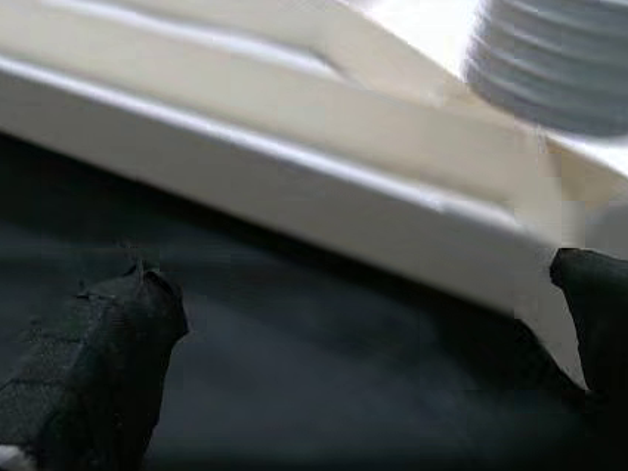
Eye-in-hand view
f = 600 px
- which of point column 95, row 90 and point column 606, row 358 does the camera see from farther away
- point column 95, row 90
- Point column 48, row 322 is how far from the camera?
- 3.2 inches
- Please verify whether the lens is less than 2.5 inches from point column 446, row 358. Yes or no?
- no
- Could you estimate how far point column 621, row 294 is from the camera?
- 3.3 inches
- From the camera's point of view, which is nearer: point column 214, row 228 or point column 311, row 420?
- point column 311, row 420
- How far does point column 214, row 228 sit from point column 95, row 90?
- 2.0 inches
